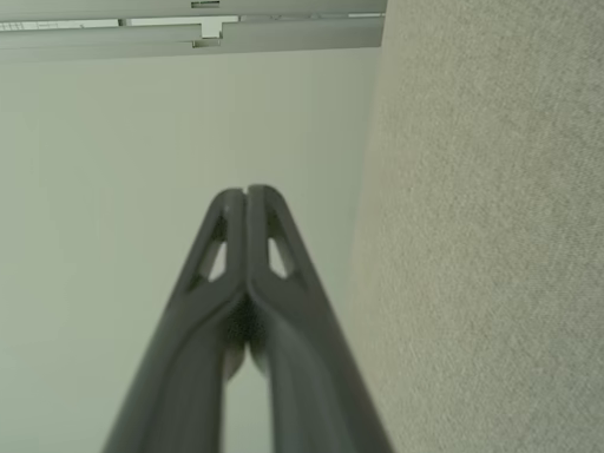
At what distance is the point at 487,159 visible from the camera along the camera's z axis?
0.255m

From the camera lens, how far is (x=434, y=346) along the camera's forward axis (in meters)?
0.327

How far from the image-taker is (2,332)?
90.3 centimetres

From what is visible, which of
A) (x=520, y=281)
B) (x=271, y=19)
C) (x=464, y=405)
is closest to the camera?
(x=520, y=281)

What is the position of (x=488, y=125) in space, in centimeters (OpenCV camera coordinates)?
(7.7, -4.3, 25.0)

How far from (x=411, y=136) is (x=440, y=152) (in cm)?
4.2

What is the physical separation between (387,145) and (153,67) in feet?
1.280

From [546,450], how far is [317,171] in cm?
60.4

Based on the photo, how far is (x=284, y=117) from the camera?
74.7 cm

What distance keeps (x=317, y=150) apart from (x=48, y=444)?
0.812 metres

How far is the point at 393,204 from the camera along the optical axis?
38.0 cm

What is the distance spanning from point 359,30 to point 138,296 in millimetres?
522

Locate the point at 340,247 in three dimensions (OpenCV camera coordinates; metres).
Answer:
(0.057, 0.030, 0.917)

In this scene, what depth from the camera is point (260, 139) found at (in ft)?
2.497

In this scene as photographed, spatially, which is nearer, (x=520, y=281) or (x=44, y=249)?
(x=520, y=281)

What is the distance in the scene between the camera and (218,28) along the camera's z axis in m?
0.653

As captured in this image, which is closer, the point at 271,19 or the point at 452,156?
the point at 452,156

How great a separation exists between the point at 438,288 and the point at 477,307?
0.041 meters

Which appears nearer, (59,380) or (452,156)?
(452,156)

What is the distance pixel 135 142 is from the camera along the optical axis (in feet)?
2.384

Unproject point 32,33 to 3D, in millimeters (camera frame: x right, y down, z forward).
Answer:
(-303, -216, 601)

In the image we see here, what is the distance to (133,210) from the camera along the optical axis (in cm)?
79.6

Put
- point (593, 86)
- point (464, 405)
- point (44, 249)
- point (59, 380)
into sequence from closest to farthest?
1. point (593, 86)
2. point (464, 405)
3. point (44, 249)
4. point (59, 380)
